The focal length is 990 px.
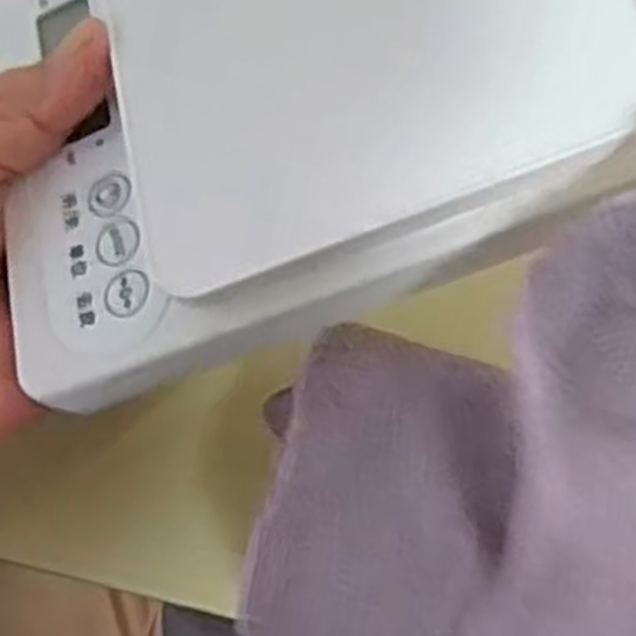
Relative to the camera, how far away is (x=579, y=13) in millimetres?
213

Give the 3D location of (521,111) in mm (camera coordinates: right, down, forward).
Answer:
(44, -45, 212)

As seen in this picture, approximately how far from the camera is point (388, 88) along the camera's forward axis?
0.227m

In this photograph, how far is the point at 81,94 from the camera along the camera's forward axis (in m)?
0.258

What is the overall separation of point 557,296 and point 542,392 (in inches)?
0.93

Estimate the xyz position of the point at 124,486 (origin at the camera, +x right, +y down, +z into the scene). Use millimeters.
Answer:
(-58, 51, 307)

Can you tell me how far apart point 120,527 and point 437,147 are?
0.523 feet

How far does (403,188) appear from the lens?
0.216 metres

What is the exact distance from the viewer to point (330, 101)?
9.06 inches

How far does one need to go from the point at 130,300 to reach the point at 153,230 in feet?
0.071

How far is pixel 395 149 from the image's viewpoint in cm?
22.1

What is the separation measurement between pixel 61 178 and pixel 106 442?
8.5 cm

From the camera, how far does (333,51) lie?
0.234m

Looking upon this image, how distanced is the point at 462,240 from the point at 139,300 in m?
0.082

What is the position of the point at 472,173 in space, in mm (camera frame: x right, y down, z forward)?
(33, -31, 211)

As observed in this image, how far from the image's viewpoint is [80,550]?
30.2 cm

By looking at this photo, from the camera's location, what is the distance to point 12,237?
10.53 inches
